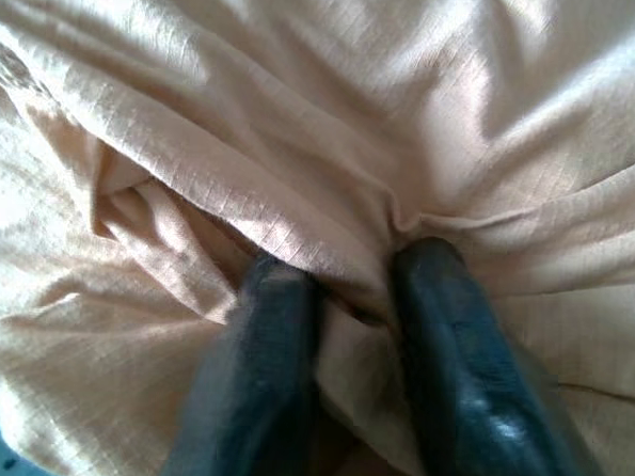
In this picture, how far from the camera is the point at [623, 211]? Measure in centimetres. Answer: about 8 centimetres
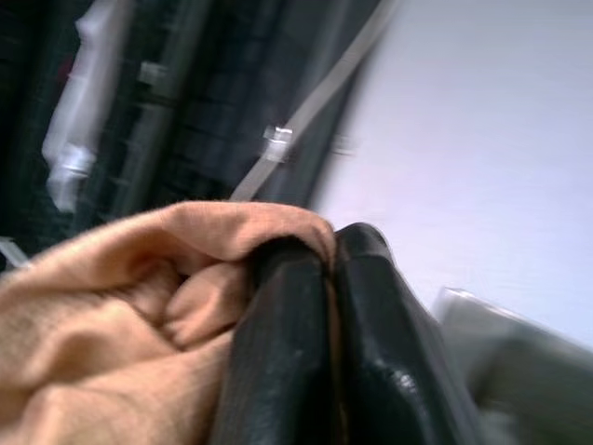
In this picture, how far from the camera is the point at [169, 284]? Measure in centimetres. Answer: about 9 centimetres
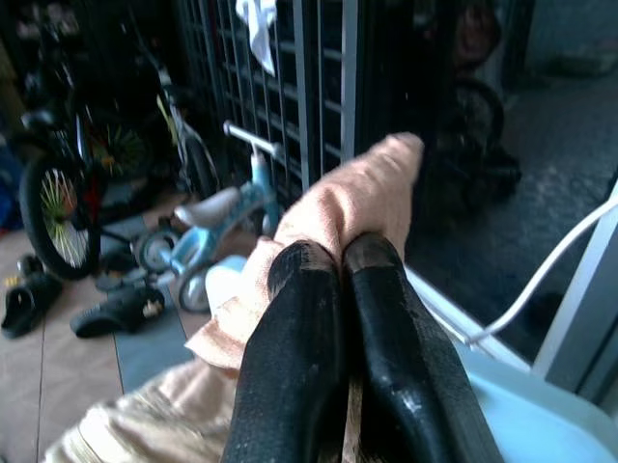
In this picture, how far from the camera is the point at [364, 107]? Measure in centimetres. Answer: about 94 centimetres
